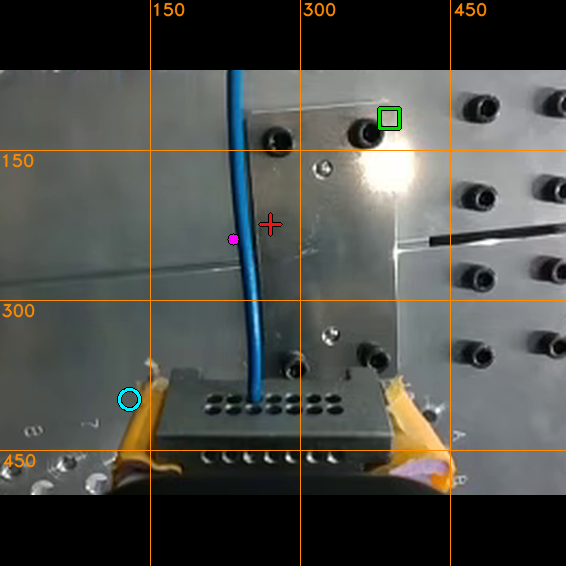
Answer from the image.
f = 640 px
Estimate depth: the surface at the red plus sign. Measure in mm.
223 millimeters

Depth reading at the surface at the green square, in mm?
223 millimeters

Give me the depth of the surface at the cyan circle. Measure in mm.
232 millimeters

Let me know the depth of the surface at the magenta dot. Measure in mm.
226 millimeters

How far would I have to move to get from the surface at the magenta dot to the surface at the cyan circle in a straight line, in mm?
70 millimeters

